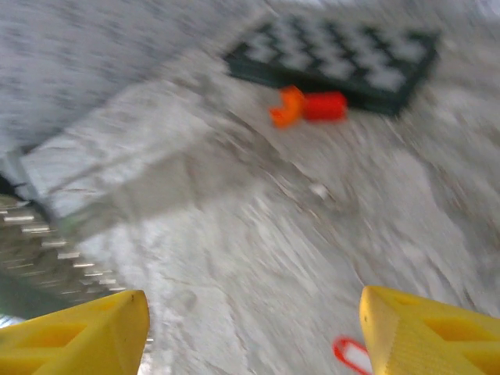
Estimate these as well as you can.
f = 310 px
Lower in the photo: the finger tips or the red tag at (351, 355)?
The red tag at (351, 355).

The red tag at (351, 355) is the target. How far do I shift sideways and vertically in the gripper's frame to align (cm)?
9.3 cm to the right / 19.0 cm down.

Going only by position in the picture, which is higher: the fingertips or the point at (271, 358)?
The fingertips.

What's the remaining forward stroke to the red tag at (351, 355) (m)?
0.119 m.

